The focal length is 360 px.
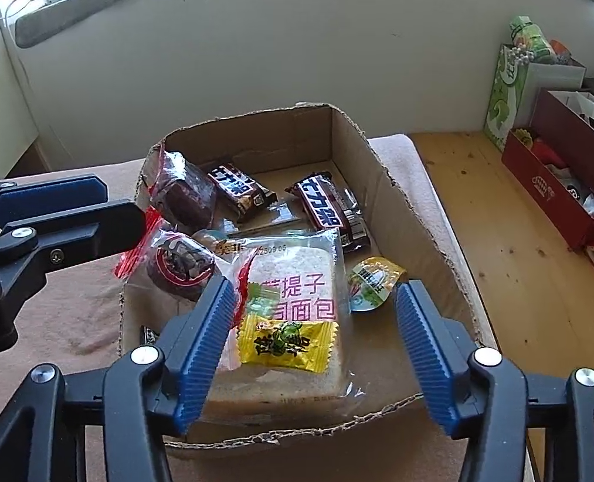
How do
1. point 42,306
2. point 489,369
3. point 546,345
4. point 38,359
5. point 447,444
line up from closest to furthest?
point 489,369
point 447,444
point 38,359
point 42,306
point 546,345

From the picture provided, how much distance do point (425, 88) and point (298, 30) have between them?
31.8 cm

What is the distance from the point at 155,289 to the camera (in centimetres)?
21.0

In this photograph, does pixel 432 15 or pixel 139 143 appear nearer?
pixel 432 15

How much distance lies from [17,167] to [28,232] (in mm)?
947

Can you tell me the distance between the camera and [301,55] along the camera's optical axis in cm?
66.6

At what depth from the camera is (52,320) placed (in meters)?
0.247

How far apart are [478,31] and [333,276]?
0.734 metres

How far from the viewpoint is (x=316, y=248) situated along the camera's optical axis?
0.211 meters

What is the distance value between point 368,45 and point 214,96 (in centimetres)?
34.7

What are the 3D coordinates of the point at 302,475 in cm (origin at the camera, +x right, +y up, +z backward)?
(0.1, -13.0, -16.9)

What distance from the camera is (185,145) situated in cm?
30.5

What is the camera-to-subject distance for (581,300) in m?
0.465

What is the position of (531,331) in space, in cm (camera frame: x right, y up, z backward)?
(35.1, -15.0, -45.4)

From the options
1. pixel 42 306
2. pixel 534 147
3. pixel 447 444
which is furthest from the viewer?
pixel 534 147

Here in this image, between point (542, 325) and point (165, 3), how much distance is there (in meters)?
0.881

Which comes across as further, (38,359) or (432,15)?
(432,15)

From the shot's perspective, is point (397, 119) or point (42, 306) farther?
point (397, 119)

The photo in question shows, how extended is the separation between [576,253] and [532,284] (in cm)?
14.0

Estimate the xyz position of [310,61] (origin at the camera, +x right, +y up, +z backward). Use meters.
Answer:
(0.026, 0.367, -0.677)

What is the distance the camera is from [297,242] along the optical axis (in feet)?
0.713

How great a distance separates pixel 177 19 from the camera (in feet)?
1.928

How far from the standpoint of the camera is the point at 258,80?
0.701m
